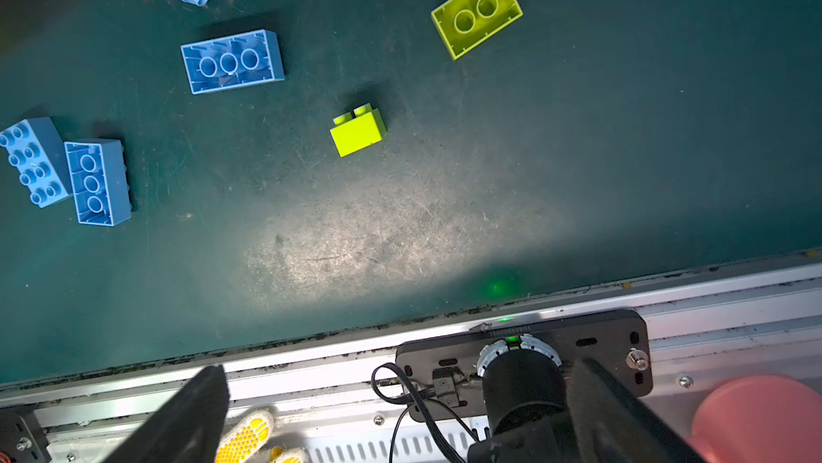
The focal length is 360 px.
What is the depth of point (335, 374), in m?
0.32
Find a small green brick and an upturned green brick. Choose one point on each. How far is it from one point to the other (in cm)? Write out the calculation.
Small green brick: pixel (358, 131), depth ≈ 24.1 cm
Upturned green brick: pixel (477, 11), depth ≈ 22.6 cm
Offset across the image ≈ 10.2 cm
Depth offset = 24.1 - 22.6 = 1.5 cm
Straight-line distance = √(offset across the image² + depth offset²) = √(10.2² + 1.5²) = 10.3 cm
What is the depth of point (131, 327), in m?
0.34
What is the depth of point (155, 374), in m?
0.35
